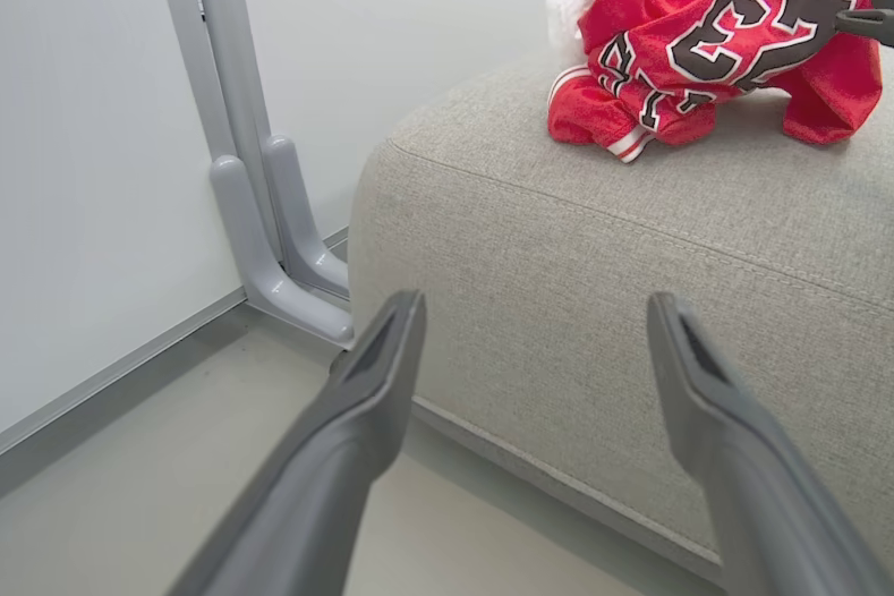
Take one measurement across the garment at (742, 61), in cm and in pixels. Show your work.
Real span: about 18.4 cm
Opposite edges: (580, 34), (881, 85)
Apparent span = sqrt((881 - 580)^2 + (85 - 34)^2) = 305 px
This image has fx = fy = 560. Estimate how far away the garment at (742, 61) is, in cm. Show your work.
Distance = focal length * real span / apparent span = 560 * 18.4 / 305 = 33.8 cm
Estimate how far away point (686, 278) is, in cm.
30.7
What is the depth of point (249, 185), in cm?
58.2
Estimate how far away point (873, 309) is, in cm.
27.4
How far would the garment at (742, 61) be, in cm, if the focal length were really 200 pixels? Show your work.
Distance = focal length * real span / apparent span = 200 * 18.4 / 305 = 12.1 cm
